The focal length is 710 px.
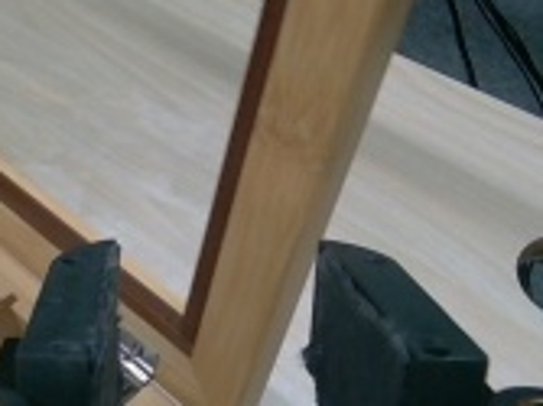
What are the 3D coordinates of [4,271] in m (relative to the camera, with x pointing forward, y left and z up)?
(0.218, 0.086, -0.022)

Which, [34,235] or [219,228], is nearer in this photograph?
[219,228]

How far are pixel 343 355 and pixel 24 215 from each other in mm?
156

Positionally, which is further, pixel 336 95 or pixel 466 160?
pixel 466 160

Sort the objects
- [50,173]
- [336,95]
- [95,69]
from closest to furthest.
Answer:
[336,95] < [95,69] < [50,173]

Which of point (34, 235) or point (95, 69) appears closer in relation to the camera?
point (95, 69)

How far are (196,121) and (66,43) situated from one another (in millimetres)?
47

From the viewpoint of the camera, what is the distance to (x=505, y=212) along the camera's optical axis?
35.1 cm

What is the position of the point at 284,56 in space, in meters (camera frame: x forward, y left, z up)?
(0.138, -0.002, 0.027)

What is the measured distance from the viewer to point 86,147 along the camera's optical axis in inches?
7.71

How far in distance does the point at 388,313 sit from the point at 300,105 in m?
0.067

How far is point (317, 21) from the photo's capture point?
0.430 ft

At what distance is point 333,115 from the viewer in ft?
0.445

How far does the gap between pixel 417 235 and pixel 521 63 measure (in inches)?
47.86

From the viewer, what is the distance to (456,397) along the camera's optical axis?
0.241 feet

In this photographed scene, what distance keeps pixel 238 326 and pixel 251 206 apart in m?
0.033

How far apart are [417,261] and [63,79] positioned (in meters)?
0.192

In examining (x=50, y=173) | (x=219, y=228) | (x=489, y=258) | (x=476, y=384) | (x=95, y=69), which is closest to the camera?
(x=476, y=384)

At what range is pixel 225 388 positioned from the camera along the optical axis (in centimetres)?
18.2

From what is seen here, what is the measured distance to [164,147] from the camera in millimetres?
181

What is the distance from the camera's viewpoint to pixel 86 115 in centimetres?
19.2

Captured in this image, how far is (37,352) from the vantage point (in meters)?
0.069

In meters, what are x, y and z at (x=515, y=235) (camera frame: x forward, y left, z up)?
(0.342, -0.108, -0.015)
